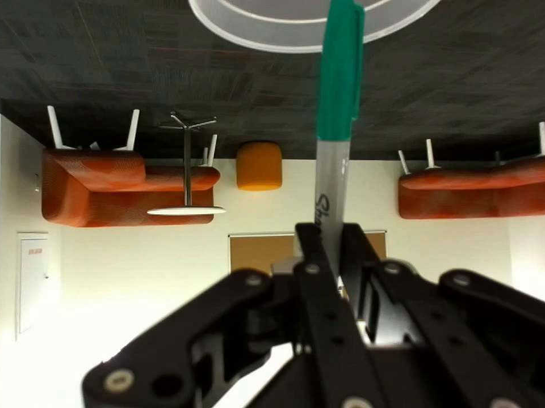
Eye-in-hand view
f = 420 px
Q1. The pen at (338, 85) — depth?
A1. The depth is 0.15 m.

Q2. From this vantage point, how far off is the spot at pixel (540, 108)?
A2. 3.43 m, roughly.

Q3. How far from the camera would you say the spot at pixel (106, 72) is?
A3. The spot at pixel (106, 72) sits about 2.29 m away.

